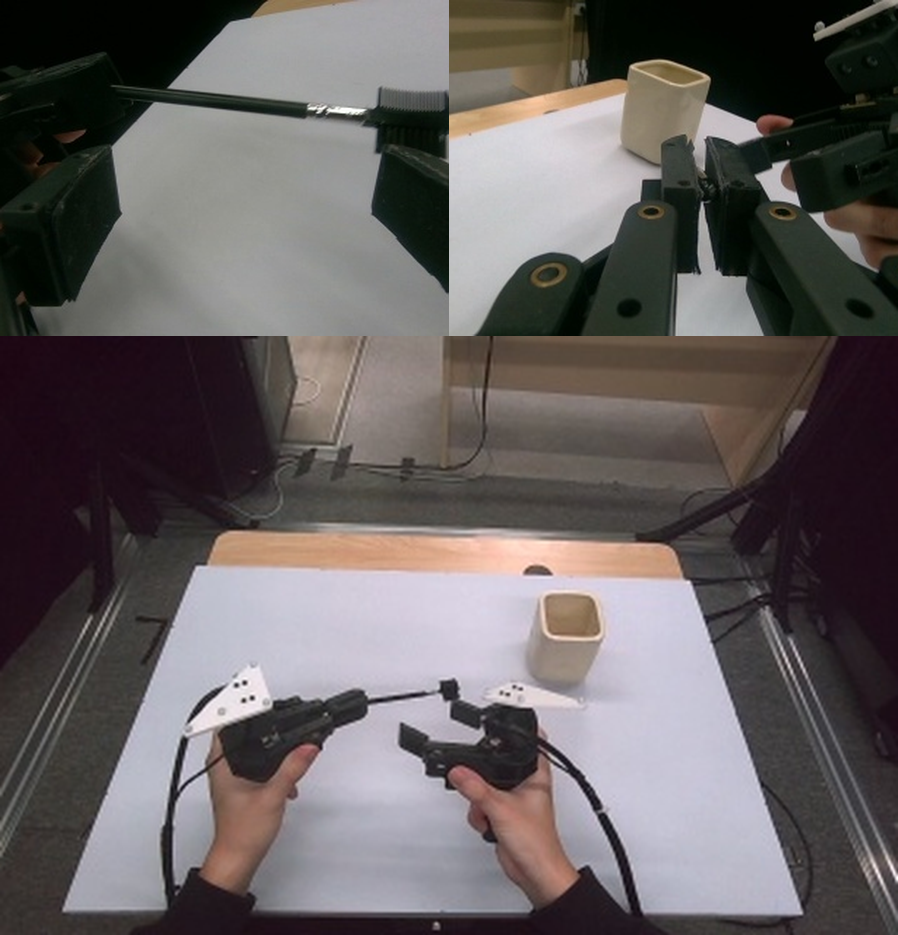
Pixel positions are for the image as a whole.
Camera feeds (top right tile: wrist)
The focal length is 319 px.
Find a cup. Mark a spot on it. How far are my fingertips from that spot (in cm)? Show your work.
Where the fingertips would meet: at (694, 166), depth ~ 11.2 cm
Cup: at (663, 110), depth ~ 35.4 cm
Ahead = object depth - fingertip depth = 35.4 - 11.2 = 24.2 cm
Right of the fingertips ~ -1.2 cm
Down from the fingertips ~ -5.8 cm
Total distance = sqrt(ahead**2 + right**2 + down**2) = sqrt(24.2**2 + (-1.2)**2 + (-5.8)**2) = 24.9 cm
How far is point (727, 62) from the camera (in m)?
1.036
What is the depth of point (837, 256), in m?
0.060
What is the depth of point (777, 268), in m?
0.064
